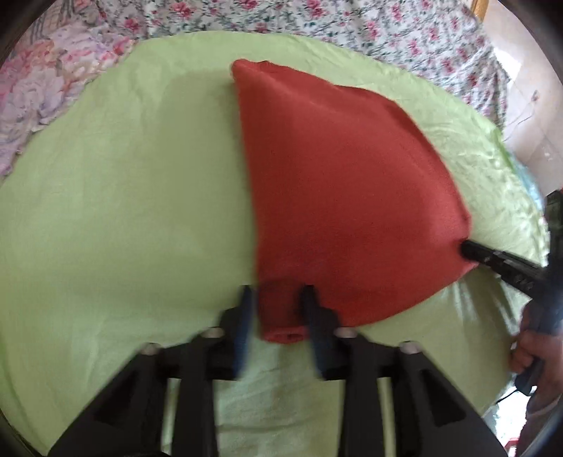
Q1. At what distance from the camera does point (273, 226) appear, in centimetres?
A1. 12.3 cm.

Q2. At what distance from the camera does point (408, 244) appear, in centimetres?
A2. 13.5 cm.

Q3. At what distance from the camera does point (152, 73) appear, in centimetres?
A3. 24.1 cm.

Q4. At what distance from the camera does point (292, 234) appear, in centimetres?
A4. 11.9 cm.

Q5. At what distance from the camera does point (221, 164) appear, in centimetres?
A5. 18.2 cm.

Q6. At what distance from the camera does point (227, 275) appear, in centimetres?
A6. 13.6 cm.

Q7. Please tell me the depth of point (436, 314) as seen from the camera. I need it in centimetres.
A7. 14.4 cm.

